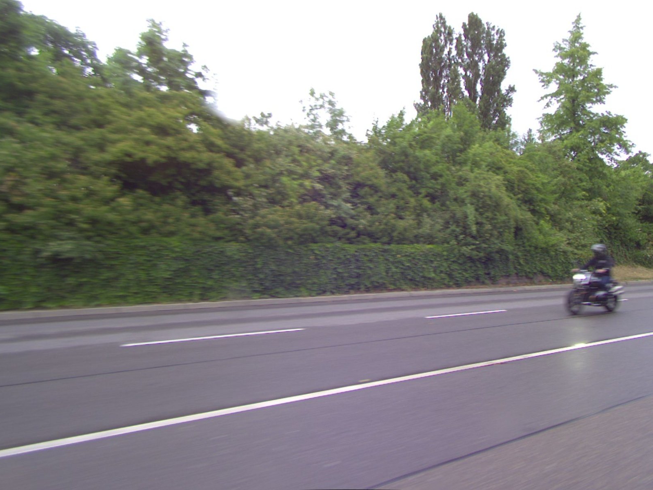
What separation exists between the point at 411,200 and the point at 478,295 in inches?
178

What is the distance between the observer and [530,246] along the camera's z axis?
1682cm

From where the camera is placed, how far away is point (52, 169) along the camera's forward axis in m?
9.83

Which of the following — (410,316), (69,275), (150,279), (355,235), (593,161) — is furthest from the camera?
(593,161)

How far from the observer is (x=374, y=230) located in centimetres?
1367

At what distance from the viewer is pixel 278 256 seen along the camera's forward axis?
11.6m

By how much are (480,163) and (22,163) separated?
559 inches

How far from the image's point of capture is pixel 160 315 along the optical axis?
27.7ft

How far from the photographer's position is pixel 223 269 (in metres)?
10.9

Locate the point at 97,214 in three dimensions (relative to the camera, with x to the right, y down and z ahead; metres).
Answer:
(-5.27, -0.69, 9.69)

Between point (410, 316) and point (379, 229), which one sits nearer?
point (410, 316)

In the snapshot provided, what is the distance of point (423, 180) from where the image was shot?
1573 cm

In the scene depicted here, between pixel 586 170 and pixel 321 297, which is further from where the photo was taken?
pixel 586 170

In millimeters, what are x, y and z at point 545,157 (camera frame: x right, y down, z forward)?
(11350, -4346, 20151)

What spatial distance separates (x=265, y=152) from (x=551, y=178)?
13.3 m

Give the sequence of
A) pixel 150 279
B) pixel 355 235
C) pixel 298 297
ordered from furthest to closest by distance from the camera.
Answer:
1. pixel 355 235
2. pixel 298 297
3. pixel 150 279

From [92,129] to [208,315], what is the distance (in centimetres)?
589

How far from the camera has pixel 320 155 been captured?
46.8 ft

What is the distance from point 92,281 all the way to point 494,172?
1391cm

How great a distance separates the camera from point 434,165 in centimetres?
1695

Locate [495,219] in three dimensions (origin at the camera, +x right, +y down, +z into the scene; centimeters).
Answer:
(654, -95, 1511)

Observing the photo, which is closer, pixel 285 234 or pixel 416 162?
pixel 285 234

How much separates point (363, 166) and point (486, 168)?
7473mm
